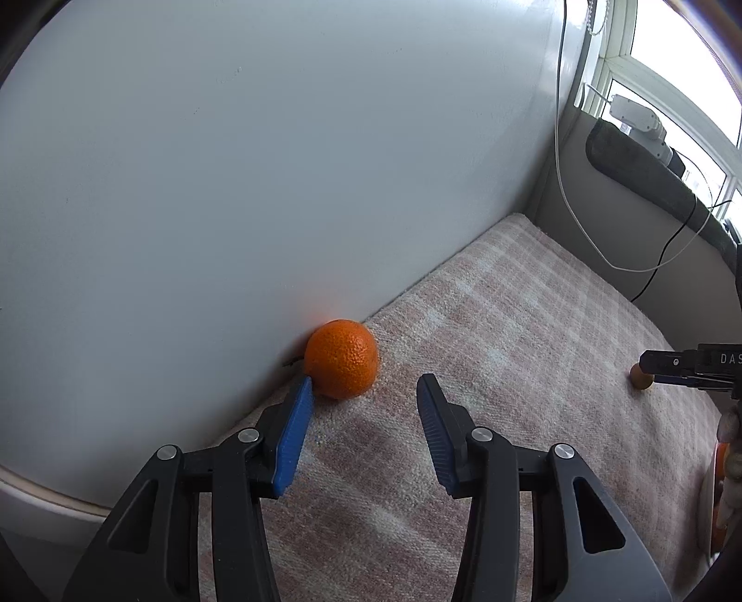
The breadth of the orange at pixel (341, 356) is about 32 mm.
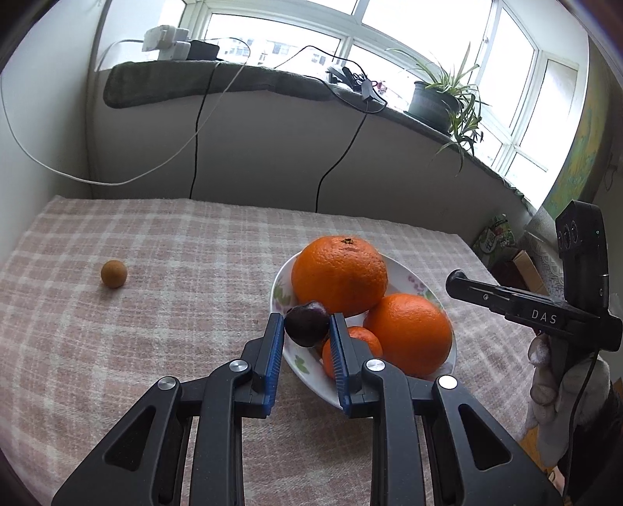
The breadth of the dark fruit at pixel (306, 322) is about 23 mm.
